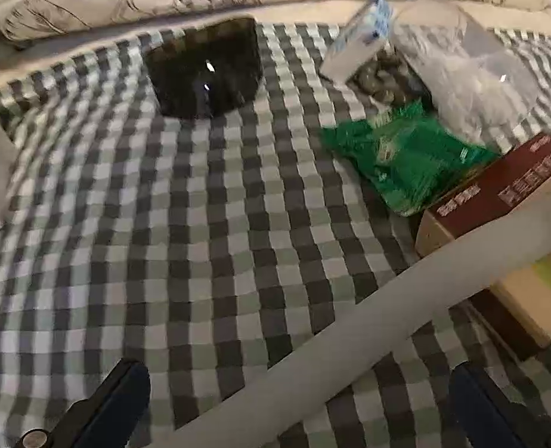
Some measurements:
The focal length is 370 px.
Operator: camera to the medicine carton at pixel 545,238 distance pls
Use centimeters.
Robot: Maybe 11.3 centimeters.
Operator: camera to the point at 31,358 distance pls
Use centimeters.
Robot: Maybe 12.7 centimeters.
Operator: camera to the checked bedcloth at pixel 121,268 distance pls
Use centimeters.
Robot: Maybe 15.3 centimeters.
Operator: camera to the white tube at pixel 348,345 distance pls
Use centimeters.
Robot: Maybe 11.8 centimeters.
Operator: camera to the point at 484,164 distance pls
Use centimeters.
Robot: Maybe 14.8 centimeters.
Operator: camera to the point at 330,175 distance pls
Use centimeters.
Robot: Maybe 18.3 centimeters.
